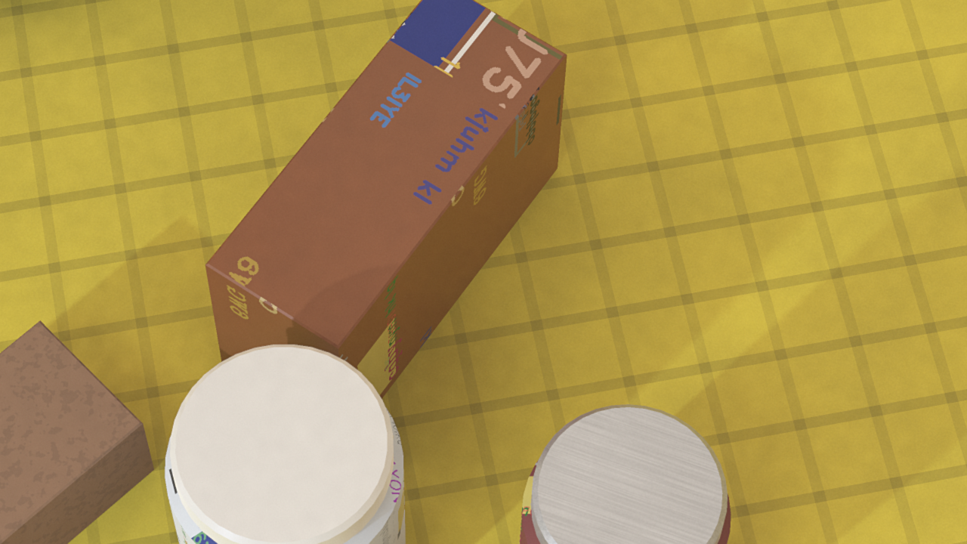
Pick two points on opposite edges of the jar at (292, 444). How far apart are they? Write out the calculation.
Physical span ≈ 8.2 cm
Edge pixels: (168, 444), (400, 444)
Span in pixels = 400 - 168 = 232 px
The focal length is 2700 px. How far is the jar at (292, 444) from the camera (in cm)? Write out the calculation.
Depth = focal length × physical span / span in pixels = 2700 × 8.2 / 232 = 95.4 cm
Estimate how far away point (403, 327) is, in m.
1.042
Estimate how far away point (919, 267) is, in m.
1.102
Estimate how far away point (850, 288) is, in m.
1.097
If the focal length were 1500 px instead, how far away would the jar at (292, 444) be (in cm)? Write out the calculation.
Depth = focal length × physical span / span in pixels = 1500 × 8.2 / 232 = 53.0 cm
